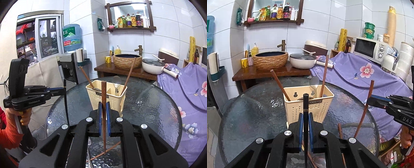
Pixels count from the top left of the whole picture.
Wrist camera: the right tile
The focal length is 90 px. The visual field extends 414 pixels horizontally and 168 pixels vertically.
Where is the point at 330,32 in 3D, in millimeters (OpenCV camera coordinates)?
(316, -794, 1241)

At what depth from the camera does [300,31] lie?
3.601ft

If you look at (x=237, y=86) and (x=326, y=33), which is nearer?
(x=237, y=86)

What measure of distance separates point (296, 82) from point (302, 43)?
2.539ft

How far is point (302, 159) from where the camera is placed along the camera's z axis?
0.678 feet

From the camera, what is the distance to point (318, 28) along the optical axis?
1158mm

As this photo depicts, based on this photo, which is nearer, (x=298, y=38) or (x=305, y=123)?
(x=305, y=123)

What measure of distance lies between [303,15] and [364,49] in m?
0.90

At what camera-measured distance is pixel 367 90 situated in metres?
0.72

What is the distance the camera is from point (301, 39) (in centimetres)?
115.3

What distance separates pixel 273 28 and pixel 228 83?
850 mm

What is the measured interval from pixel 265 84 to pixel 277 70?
281 millimetres

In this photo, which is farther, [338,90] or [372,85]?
[338,90]

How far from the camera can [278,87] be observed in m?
0.57

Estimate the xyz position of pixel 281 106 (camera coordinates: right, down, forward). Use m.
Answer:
(-0.137, 0.107, 0.414)

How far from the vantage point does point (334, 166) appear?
1.54 inches

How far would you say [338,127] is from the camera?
1.090ft
